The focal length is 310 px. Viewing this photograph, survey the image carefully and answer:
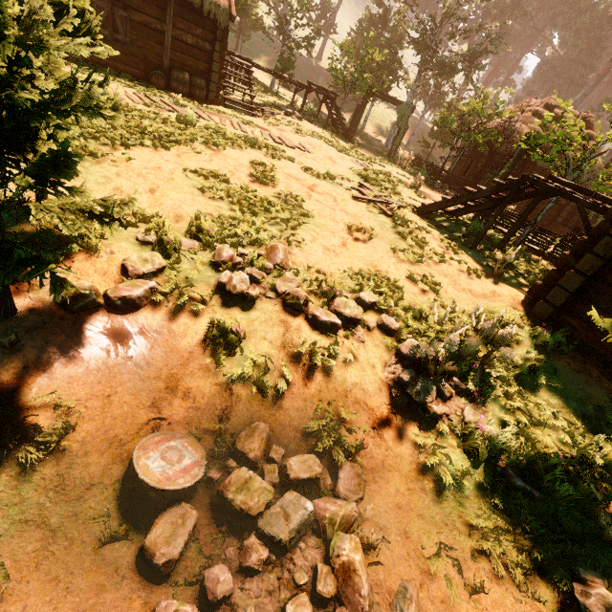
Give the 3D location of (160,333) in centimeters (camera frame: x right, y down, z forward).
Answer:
(-202, 38, 423)

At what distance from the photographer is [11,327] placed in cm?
327

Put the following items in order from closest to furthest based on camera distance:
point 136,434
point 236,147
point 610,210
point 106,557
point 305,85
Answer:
point 106,557
point 136,434
point 610,210
point 236,147
point 305,85

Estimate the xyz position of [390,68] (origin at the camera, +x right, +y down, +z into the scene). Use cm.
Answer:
(794, -2229, 2870)

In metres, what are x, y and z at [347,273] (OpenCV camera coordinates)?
(0.86, -0.68, 6.35)

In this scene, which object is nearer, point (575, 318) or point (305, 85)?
point (575, 318)

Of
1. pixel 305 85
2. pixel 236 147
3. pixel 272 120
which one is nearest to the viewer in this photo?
pixel 236 147

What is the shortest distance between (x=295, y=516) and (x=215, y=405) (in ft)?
5.20

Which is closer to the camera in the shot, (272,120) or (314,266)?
(314,266)

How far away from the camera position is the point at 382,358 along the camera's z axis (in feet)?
17.2

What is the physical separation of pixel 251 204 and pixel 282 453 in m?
5.36

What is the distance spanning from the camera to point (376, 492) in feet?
12.5

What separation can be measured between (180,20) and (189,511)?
16.7 m

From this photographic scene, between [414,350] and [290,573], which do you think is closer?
[290,573]

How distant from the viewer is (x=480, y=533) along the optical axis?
375 cm

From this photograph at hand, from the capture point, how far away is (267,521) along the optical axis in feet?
10.5

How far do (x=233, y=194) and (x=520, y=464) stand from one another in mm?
7126

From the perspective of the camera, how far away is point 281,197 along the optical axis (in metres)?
7.97

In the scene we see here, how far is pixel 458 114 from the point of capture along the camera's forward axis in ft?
58.7

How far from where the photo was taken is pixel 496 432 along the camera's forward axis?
4.18 m

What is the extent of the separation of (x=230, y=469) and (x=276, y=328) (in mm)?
1973

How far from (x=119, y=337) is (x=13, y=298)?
113 cm

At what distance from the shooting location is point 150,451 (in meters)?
3.21
